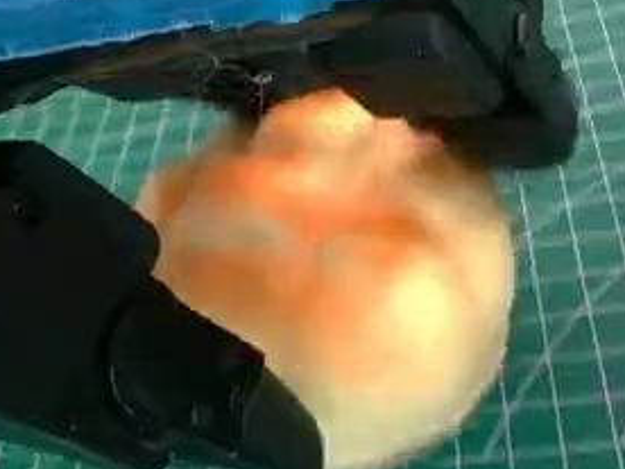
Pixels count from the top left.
I'm trying to tell which is farther from the camera, pixel [574, 202] or the roll at pixel [352, 261]. Use a full sentence. Answer: Between pixel [574, 202] and the roll at pixel [352, 261], the object deeper in the scene is pixel [574, 202].
I'm trying to tell which is farther from the camera, pixel [587, 404] or pixel [343, 252]. Use a full sentence. Answer: Between pixel [587, 404] and pixel [343, 252], the object deeper in the scene is pixel [587, 404].
I'm trying to tell which is farther from the camera, pixel [216, 386] or pixel [404, 377]. Use a full sentence. Answer: Between pixel [216, 386] and pixel [404, 377], the object deeper in the scene is pixel [404, 377].
I'm trying to tell which is farther from the camera, pixel [270, 254] or pixel [241, 379]. Use a full sentence. Answer: Between pixel [270, 254] and pixel [241, 379], the object deeper in the scene is pixel [270, 254].
